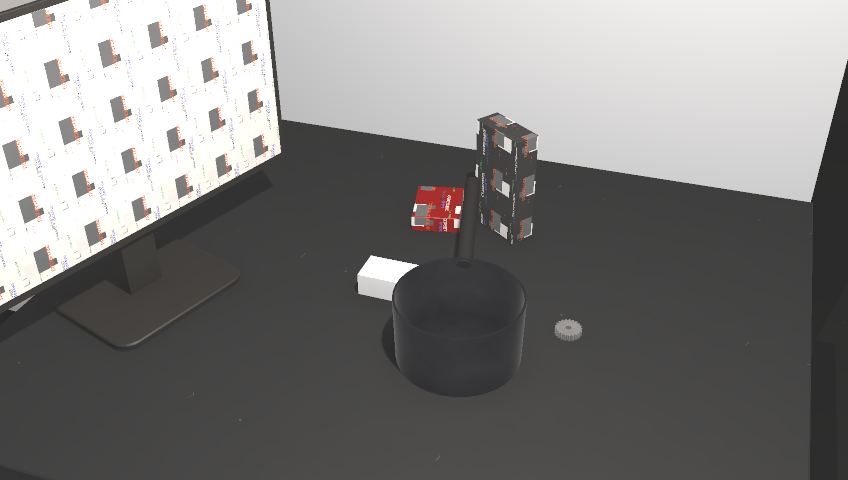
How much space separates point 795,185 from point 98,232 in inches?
46.39

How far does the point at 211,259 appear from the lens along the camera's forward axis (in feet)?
4.620

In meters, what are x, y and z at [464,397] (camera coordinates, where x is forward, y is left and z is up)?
(1.172, -0.050, -0.196)

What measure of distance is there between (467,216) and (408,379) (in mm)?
254

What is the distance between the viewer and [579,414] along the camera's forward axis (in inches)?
45.11

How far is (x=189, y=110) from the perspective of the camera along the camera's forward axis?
1.294 m

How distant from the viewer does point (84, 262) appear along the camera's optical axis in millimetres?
1237

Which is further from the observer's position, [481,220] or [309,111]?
[309,111]

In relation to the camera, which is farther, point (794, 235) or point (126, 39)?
point (794, 235)

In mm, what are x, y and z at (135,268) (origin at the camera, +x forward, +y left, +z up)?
(1326, 406, -40)

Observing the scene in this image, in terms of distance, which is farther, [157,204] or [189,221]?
[189,221]

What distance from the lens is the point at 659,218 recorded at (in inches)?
59.49

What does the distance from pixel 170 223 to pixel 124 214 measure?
24.7 cm

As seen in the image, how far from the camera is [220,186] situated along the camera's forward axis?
139.3 cm

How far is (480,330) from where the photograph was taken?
127.4 centimetres

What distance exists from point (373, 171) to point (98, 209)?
542 mm

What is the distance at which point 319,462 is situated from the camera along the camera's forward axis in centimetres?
108.5
